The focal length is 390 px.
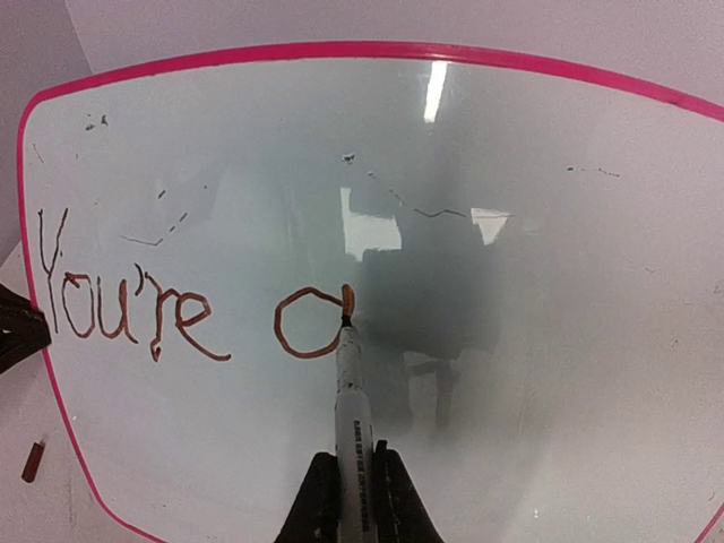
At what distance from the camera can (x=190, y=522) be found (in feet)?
0.662

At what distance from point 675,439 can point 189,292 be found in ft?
0.757

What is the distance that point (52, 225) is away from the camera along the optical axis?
16.2 centimetres

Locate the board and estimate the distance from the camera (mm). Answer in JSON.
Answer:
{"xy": [543, 226], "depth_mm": 119}

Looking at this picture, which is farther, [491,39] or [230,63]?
[491,39]

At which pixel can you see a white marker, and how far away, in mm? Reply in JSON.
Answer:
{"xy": [352, 420], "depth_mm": 100}

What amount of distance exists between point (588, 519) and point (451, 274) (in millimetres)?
153

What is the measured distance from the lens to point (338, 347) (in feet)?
0.457

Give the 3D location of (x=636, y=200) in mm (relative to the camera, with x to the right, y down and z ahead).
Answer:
(98, -25, 109)

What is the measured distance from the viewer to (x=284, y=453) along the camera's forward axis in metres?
0.165

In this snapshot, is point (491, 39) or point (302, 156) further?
point (491, 39)

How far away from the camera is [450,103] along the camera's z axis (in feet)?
0.377

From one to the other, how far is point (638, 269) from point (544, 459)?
3.48 inches

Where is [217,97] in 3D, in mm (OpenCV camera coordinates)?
(-51, -64, 129)

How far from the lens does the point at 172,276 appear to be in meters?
0.152

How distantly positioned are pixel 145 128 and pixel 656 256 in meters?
0.205

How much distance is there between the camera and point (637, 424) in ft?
0.423

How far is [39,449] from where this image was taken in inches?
10.80

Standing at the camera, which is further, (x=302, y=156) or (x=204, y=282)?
(x=204, y=282)
